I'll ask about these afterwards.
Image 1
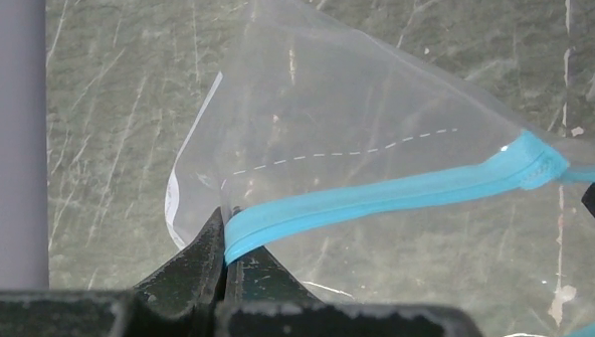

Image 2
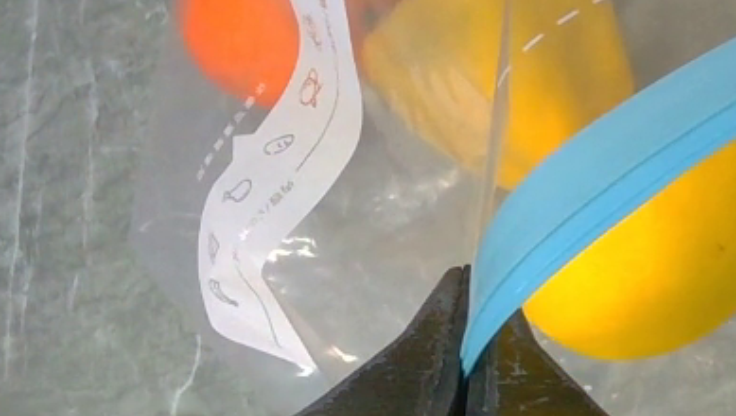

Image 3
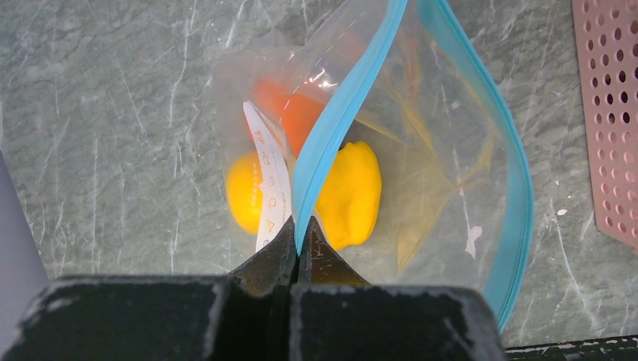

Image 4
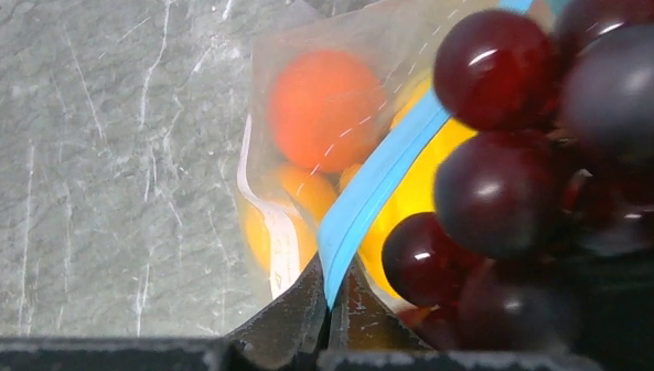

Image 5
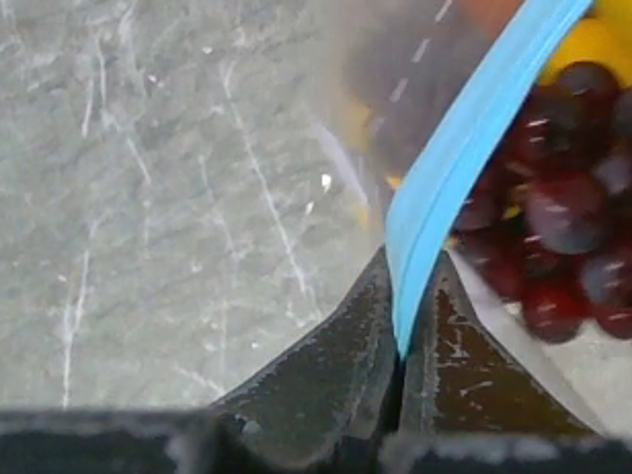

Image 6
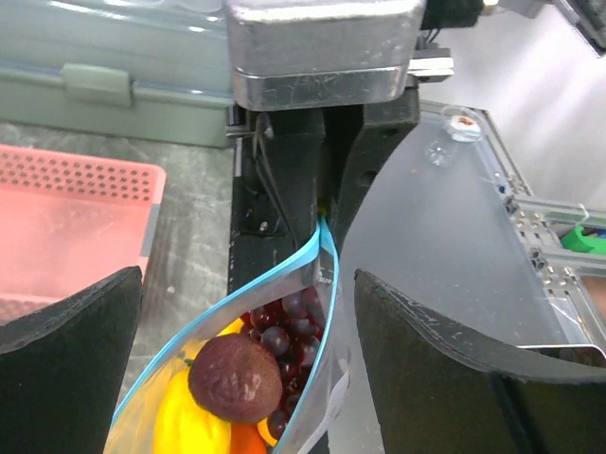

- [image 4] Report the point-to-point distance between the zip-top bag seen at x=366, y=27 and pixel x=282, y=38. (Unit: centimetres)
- Just about 6.1 cm.
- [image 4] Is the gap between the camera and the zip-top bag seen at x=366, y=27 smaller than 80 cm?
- Yep
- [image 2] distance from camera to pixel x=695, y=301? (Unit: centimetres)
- I'd say 20.6 cm.
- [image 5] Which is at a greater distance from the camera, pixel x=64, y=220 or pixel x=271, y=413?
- Pixel x=64, y=220 lies farther out.
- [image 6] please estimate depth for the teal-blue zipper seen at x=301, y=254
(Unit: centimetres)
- Maybe 20.1 cm.
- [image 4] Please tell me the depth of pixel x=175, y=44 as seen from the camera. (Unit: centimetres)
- 36.3 cm from the camera.
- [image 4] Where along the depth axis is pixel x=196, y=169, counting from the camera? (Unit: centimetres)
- I'd estimate 36.8 cm.
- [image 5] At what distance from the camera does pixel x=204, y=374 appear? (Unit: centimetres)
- Around 39.5 cm.
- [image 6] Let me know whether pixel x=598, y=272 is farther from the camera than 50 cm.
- Yep
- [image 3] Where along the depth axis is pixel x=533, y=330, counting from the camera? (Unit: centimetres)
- About 32.5 cm from the camera.
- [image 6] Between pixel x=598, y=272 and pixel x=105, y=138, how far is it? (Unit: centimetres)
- Looks like 86.8 cm.
